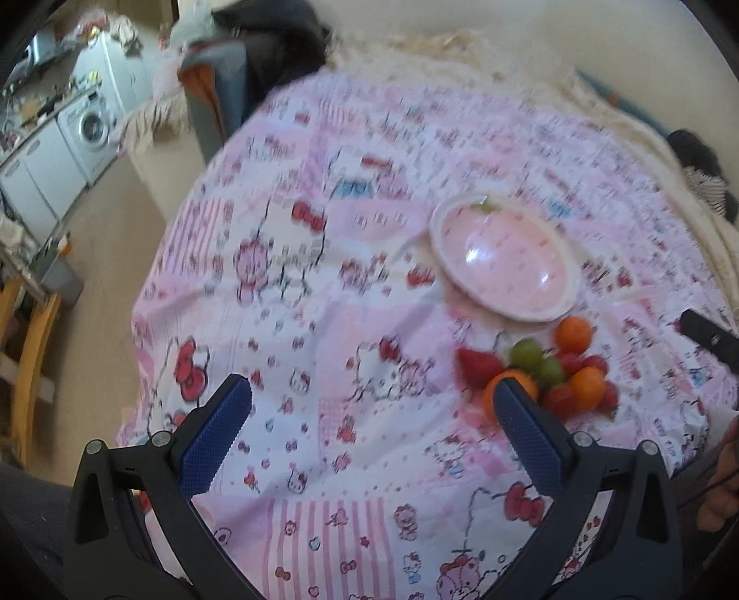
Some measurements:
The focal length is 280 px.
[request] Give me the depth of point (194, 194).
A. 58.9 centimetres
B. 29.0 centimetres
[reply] B
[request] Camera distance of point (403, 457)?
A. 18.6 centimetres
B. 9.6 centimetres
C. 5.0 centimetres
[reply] A
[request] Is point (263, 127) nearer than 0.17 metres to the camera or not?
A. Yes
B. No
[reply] B
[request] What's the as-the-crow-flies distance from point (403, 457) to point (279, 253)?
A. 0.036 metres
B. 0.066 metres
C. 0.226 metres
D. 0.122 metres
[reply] C
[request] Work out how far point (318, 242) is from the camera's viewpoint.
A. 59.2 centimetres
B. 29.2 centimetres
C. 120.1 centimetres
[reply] B
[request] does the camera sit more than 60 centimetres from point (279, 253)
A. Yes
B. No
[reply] B
